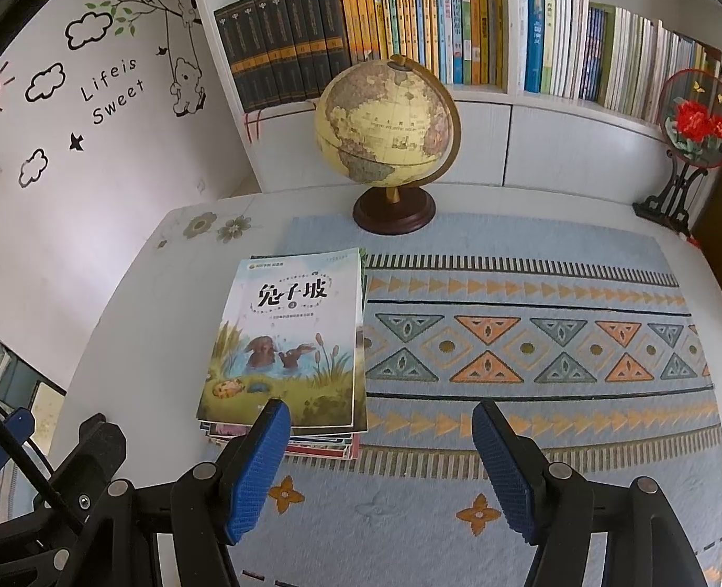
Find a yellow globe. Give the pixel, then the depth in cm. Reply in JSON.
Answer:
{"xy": [388, 124], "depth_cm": 33.8}

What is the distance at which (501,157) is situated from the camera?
0.517m

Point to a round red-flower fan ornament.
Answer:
(700, 119)

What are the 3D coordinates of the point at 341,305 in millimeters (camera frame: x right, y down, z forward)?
(-21, 13, 353)

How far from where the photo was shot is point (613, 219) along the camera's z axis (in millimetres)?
467

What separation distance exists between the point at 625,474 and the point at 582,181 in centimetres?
52.5

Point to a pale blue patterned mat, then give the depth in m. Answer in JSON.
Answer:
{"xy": [532, 349], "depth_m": 0.342}

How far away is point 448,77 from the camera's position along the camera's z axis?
0.460 m

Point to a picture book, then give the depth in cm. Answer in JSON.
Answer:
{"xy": [286, 339], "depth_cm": 33.7}

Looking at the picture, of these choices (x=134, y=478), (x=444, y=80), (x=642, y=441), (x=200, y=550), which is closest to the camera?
(x=200, y=550)

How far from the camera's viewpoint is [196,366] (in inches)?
15.99

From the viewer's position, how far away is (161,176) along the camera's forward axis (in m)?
1.525

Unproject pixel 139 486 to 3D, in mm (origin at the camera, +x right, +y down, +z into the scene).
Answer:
(-304, 246, 297)

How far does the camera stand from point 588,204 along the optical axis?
0.500m

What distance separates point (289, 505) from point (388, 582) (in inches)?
5.08

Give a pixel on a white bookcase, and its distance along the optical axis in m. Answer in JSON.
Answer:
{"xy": [511, 129], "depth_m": 0.469}

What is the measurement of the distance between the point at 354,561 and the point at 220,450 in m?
0.197

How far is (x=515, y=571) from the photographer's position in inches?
7.56

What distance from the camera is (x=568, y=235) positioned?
453 mm

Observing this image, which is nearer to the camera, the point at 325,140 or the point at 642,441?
the point at 642,441

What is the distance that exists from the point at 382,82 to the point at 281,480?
463mm

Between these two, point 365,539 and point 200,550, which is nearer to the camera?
point 200,550
